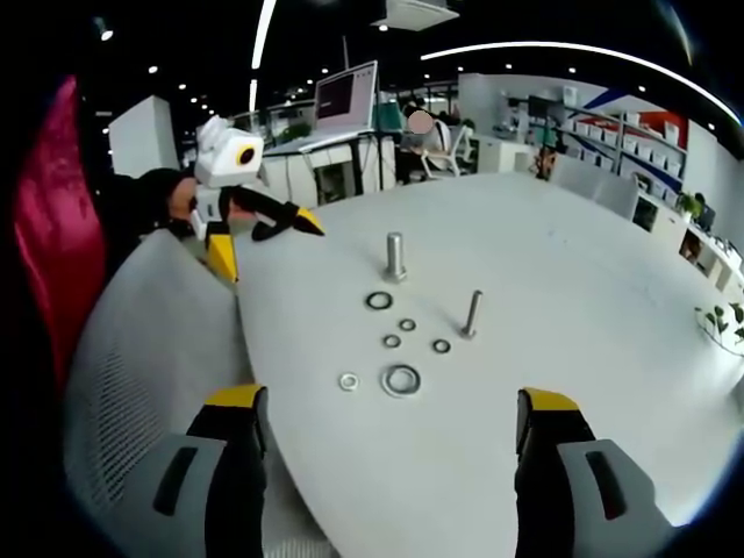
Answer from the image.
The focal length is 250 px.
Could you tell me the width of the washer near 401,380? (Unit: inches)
about 1.4 inches

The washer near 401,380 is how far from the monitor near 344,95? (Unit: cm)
about 87.8 centimetres

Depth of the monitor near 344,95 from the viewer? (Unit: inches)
about 26.2 inches

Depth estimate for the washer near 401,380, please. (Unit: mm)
about 216 millimetres

